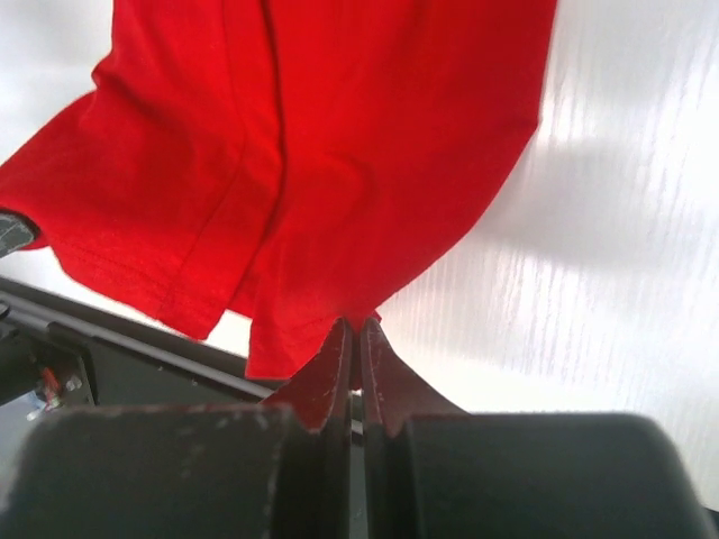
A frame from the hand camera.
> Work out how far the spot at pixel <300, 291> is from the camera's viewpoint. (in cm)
23.0
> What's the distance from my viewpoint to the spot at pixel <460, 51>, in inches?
6.7
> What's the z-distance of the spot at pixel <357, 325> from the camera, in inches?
5.4
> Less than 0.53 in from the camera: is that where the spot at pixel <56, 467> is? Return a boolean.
false
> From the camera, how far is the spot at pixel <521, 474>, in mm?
31
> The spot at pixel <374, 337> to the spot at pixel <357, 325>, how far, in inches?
0.6
